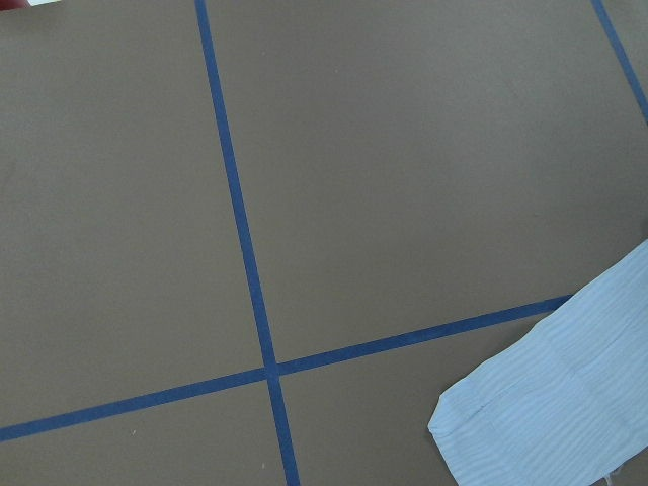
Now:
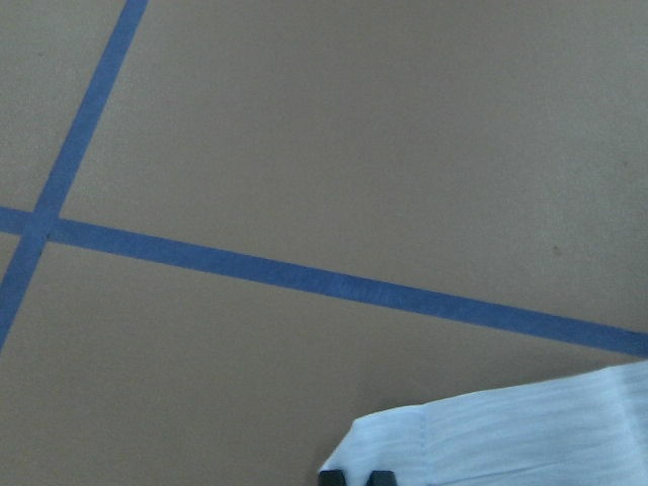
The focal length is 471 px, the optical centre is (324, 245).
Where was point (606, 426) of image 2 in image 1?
[543, 349]
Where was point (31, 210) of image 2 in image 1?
[263, 365]
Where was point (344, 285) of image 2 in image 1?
[412, 336]
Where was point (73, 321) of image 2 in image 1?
[309, 405]
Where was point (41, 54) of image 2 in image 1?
[214, 285]
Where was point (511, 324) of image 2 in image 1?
[489, 321]
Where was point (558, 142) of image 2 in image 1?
[478, 218]
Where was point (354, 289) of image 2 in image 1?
[417, 336]
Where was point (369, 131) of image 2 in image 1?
[389, 254]
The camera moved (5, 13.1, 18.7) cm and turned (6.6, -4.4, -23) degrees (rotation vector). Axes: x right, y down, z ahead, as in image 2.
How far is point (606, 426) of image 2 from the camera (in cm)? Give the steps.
Same point in image 1: (543, 349)
Lens distortion: small
Corrected for the turn = (543, 349) rotated by (-6.6, 4.4, 23) degrees = (524, 504)
Parallax in x = 524 - 606 = -82 px
Pixels from centre = 524 - 324 = 200 px
Depth = (focal length × move right - pixels from centre × move ahead) / parallax = (471 × 5 - 200 × 18.7) / (-82) = (2355 - 3740) / (-82) = -1385 / (-82) = 16.9 cm
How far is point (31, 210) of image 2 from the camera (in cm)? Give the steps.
Same point in image 1: (263, 365)
Lens distortion: small
Corrected for the turn = (263, 365) rotated by (-6.6, 4.4, 23) degrees = (243, 394)
Parallax in x = 243 - 31 = 212 px
Pixels from centre = 243 - 324 = -81 px
Depth = (focal length × move right - pixels from centre × move ahead) / parallax = (471 × 5 - (-81) × 18.7) / 212 = (2355 - (-1514.7)) / 212 = 3869.7 / 212 = 18.3 cm
